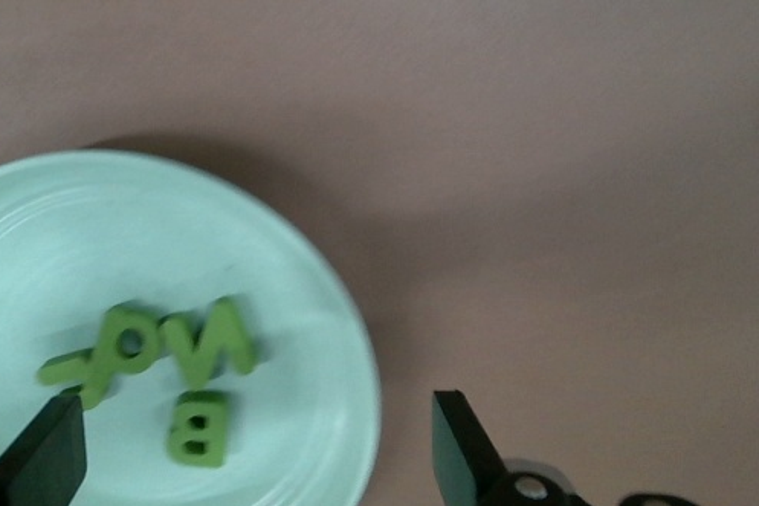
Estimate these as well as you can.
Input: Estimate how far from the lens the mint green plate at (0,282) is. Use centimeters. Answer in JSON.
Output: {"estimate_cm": 23.2}
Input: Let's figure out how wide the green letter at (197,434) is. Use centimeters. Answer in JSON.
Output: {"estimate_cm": 2.2}
